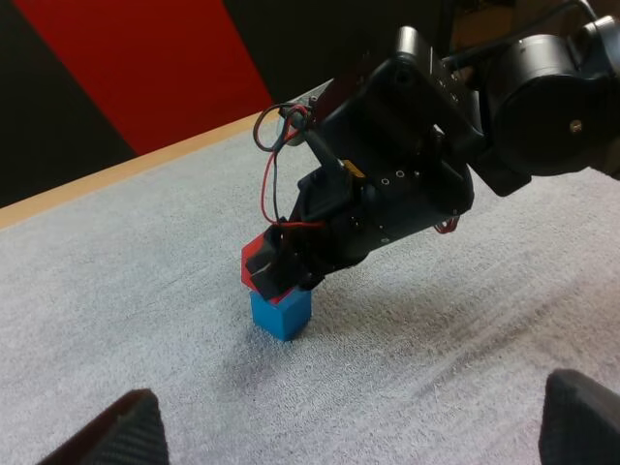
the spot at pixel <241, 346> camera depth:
52.1 centimetres
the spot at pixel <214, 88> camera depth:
113.0 centimetres
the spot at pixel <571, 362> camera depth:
50.4 centimetres
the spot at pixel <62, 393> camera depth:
48.4 centimetres
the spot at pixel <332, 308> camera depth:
55.5 centimetres
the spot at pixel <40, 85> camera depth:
92.9 centimetres
